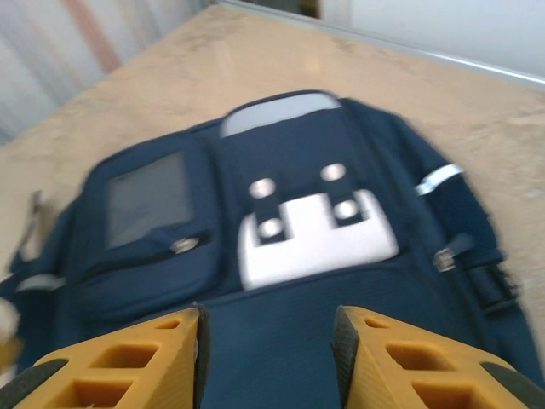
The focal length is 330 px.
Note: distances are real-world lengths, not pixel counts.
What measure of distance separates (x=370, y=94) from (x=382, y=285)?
30.3 centimetres

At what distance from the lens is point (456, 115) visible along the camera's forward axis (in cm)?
39.0

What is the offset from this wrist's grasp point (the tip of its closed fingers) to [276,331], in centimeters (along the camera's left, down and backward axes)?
(0.0, 4.6, -11.8)

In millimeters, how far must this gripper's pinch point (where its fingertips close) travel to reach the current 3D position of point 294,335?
126

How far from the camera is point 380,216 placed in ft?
0.812

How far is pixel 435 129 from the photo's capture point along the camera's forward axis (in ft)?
1.256

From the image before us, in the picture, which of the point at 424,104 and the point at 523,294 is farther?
the point at 424,104

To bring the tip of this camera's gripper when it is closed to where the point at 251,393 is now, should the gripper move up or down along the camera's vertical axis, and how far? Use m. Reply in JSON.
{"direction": "down", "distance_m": 0.077}

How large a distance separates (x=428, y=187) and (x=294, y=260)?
127mm

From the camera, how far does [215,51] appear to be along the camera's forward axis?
0.569 metres

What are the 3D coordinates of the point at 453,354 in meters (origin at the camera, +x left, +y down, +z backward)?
(-0.036, 0.030, -0.066)

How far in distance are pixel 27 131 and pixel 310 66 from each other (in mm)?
457

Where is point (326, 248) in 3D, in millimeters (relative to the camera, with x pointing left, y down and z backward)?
(-38, 33, -241)

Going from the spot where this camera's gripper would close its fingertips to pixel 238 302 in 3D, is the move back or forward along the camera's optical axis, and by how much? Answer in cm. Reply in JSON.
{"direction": "forward", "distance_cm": 13.5}

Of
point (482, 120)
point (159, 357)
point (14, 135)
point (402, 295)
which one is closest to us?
point (159, 357)

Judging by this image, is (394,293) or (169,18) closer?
(394,293)

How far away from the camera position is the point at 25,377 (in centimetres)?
5.9

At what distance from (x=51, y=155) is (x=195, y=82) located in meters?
0.237

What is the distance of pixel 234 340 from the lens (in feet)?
0.702

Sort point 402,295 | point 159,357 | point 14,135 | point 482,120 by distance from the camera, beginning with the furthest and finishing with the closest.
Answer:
point 14,135 > point 482,120 > point 402,295 > point 159,357

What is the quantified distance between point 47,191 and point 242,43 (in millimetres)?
381

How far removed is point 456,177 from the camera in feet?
0.883

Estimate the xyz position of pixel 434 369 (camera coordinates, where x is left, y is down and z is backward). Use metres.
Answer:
(-0.033, 0.034, -0.068)

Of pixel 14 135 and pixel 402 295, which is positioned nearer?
pixel 402 295

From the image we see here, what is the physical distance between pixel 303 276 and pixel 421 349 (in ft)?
0.536

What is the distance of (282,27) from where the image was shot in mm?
574

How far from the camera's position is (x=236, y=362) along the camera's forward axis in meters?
0.208
